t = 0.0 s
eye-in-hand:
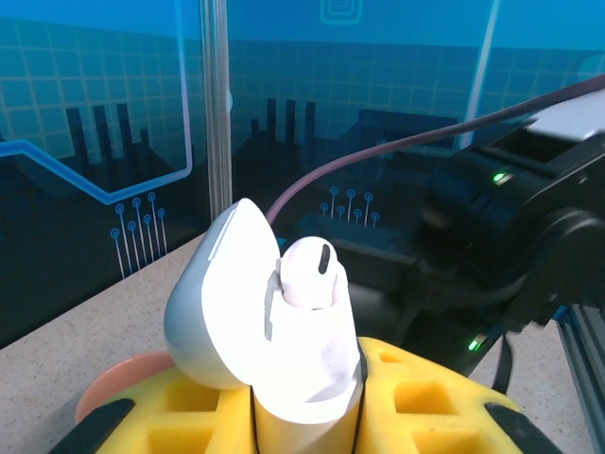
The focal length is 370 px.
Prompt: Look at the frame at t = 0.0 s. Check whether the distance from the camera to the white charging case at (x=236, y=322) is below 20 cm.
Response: Yep.

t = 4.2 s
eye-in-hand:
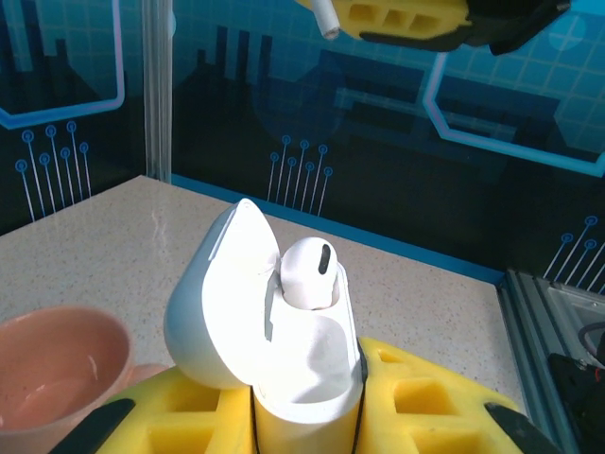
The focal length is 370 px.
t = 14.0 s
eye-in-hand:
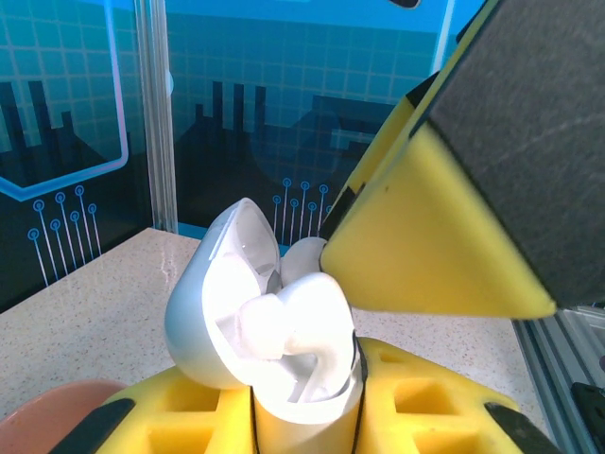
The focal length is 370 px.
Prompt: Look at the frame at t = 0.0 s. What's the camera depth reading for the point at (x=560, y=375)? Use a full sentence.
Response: The point at (x=560, y=375) sits 48.7 cm from the camera.

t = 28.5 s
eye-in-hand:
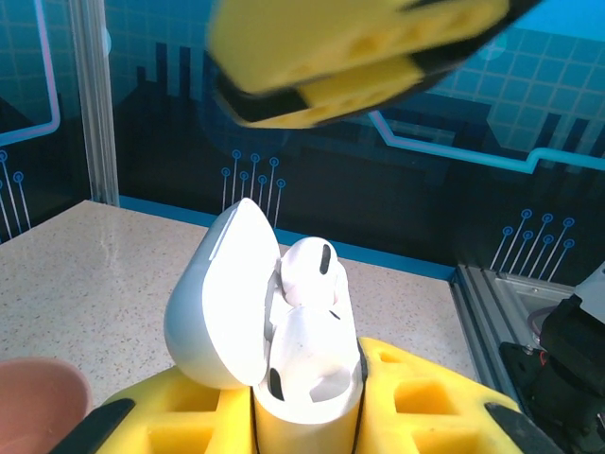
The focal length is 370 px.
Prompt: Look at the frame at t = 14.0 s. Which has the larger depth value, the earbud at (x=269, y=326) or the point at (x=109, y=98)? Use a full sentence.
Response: As for the earbud at (x=269, y=326) and the point at (x=109, y=98), the farther away is the point at (x=109, y=98).

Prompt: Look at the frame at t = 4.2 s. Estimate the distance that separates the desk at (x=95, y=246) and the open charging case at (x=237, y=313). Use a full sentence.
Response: In the real scene, the desk at (x=95, y=246) and the open charging case at (x=237, y=313) are separated by 54.2 cm, point to point.

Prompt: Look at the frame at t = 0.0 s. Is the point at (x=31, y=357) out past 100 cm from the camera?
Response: Nope.

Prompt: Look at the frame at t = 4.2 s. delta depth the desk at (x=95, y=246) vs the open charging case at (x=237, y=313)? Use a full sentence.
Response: The depth offset of the desk at (x=95, y=246) relative to the open charging case at (x=237, y=313) is 46.1 cm.

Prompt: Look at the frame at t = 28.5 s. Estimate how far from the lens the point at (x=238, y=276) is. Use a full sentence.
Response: Judging by eye, the point at (x=238, y=276) is 7.2 cm from the camera.

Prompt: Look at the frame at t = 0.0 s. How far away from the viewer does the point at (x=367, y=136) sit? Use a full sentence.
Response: From the lens, the point at (x=367, y=136) is about 69.7 cm away.

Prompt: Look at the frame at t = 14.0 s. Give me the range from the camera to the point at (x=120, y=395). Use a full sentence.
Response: The camera is separated from the point at (x=120, y=395) by 7.0 cm.

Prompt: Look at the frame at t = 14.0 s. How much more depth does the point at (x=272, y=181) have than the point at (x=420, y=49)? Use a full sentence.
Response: How much farther the point at (x=272, y=181) is than the point at (x=420, y=49) from the camera: 15.7 cm.

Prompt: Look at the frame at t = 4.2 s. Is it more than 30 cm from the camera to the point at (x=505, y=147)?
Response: Yep.

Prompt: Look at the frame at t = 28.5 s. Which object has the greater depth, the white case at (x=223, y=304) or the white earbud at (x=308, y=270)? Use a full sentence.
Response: Checking the white case at (x=223, y=304) against the white earbud at (x=308, y=270), the farther from the camera turns out to be the white earbud.

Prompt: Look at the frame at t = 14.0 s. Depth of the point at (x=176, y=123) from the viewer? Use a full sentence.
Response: The depth of the point at (x=176, y=123) is 73.5 cm.

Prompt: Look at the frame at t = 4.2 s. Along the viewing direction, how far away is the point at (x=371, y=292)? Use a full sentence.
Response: The point at (x=371, y=292) sits 54.1 cm from the camera.

